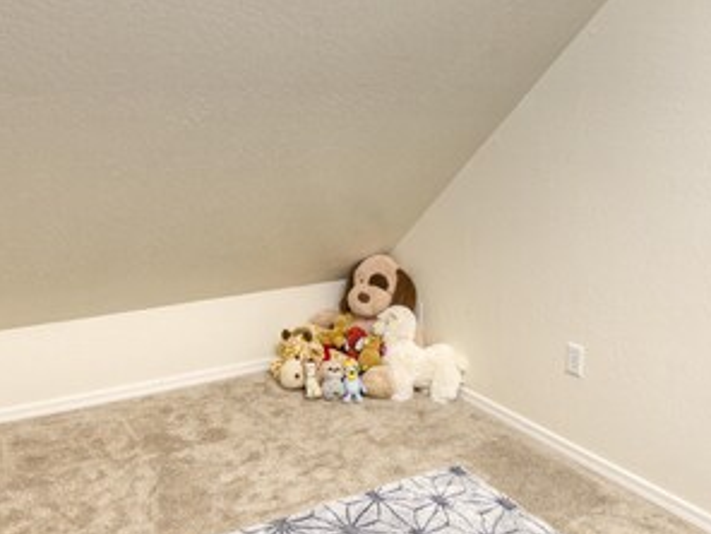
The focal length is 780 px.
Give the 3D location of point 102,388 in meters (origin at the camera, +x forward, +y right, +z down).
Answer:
(2.99, -0.99, 0.47)

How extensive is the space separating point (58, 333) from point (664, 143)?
2149 millimetres

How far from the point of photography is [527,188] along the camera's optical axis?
8.82 ft

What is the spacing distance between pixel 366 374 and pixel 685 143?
4.91 feet

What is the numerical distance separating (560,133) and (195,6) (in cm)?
134

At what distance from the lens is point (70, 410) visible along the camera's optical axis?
2912 millimetres

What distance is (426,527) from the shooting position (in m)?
2.28

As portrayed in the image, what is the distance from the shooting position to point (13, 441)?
2.67 m

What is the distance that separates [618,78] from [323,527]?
1563 mm

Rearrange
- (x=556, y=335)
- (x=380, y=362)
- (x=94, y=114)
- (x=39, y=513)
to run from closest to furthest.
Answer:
(x=94, y=114) < (x=39, y=513) < (x=556, y=335) < (x=380, y=362)

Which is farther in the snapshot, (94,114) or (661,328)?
(661,328)

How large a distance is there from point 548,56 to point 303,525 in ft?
5.28

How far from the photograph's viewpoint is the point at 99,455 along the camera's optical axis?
2600 mm

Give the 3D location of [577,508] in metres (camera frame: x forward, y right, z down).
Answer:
(2.41, 0.65, 0.71)

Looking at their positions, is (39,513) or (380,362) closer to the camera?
(39,513)

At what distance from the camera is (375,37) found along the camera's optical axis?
6.62ft

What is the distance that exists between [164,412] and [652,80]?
6.64ft

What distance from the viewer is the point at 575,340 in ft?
8.56

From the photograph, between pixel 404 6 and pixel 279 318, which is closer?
pixel 404 6

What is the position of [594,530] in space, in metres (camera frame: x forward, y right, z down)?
(2.30, 0.67, 0.74)

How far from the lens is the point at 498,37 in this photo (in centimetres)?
225

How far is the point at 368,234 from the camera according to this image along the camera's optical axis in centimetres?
320

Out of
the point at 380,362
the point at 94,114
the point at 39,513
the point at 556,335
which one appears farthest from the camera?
the point at 380,362
